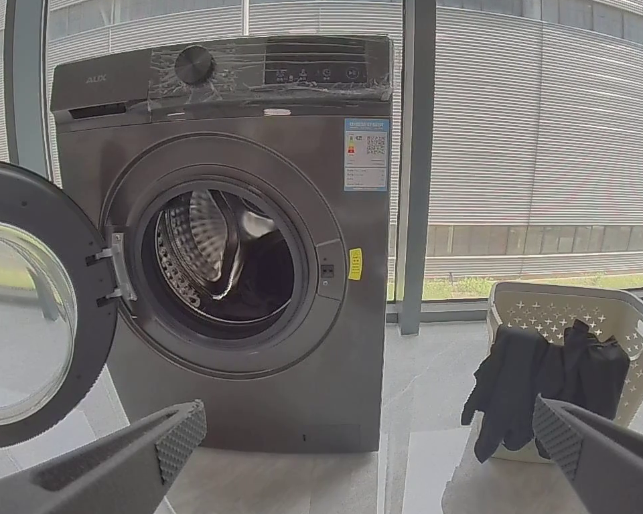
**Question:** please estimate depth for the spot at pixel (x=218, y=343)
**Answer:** 64.7 centimeters

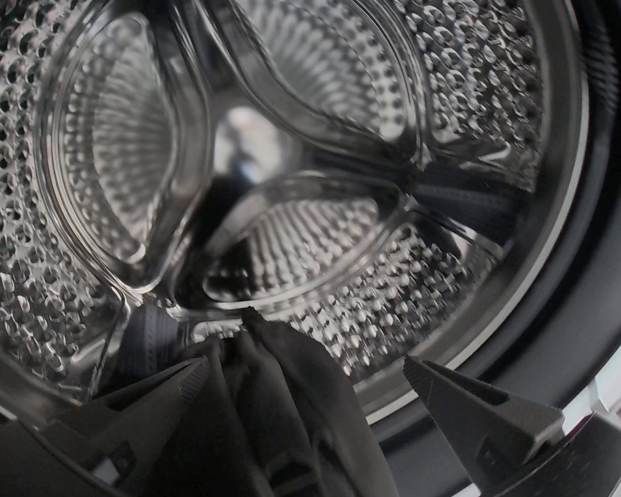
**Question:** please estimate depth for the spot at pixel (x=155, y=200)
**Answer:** 18.7 centimeters

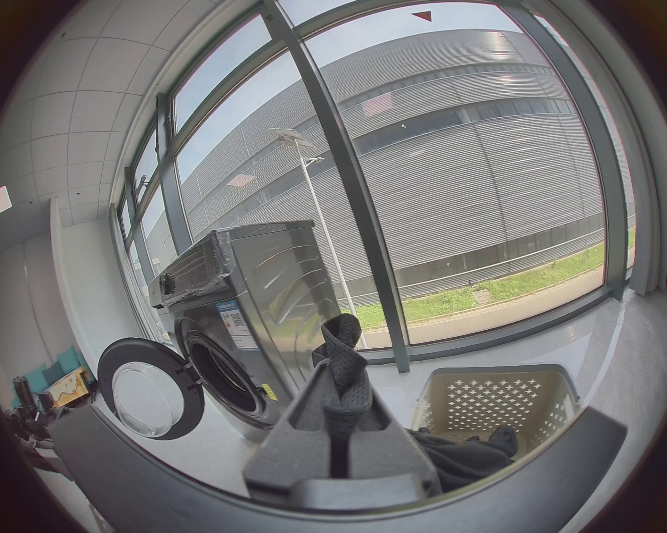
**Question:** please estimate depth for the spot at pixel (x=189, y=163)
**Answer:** 109.6 centimeters

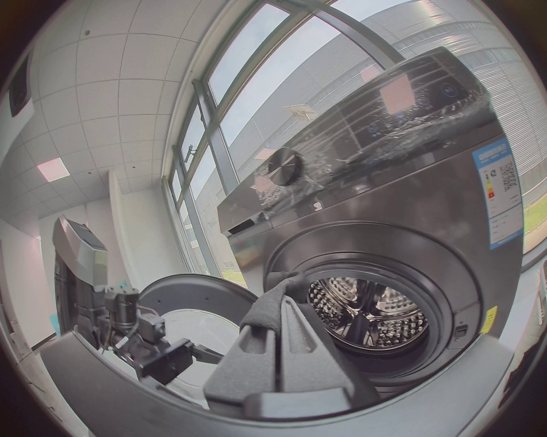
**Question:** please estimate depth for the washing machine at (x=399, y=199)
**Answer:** 13.3 centimeters

